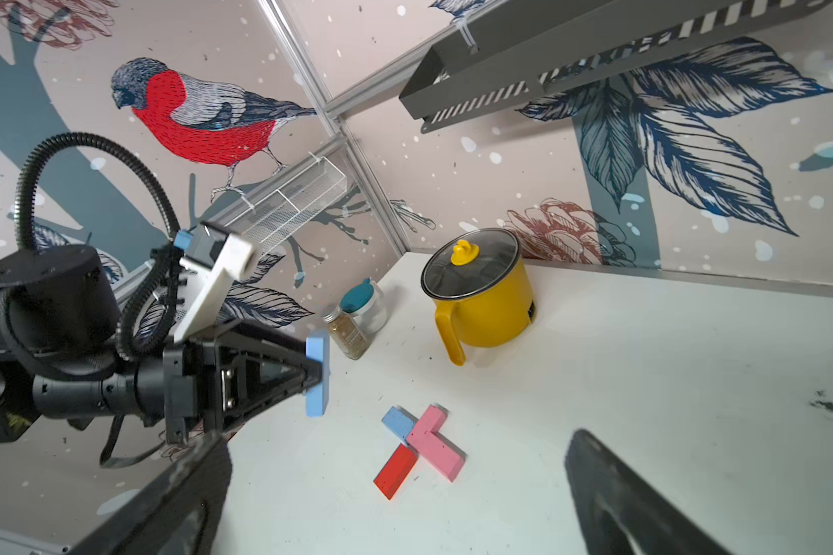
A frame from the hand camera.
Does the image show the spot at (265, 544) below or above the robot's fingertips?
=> below
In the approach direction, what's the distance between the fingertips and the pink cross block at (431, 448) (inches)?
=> 9.6
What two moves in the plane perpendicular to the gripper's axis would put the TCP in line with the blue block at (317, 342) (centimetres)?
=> left by 6.6, down by 9.5
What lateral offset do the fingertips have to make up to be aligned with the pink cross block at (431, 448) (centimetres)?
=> right by 4.5
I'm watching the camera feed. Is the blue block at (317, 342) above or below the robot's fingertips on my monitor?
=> above
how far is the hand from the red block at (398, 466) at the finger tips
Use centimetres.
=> 43.7
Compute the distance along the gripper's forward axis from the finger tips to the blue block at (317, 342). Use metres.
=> 0.153
